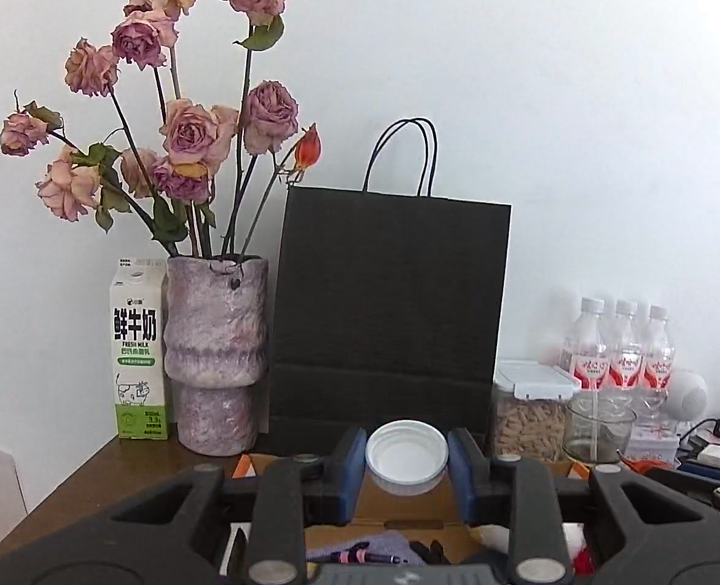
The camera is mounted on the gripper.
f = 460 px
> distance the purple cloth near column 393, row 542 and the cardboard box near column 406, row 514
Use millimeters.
42mm
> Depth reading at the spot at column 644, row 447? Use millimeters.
483mm
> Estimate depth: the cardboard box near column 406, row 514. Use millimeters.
406mm
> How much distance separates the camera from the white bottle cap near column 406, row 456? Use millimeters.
135mm
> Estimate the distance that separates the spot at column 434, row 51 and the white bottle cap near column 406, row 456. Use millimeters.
599mm
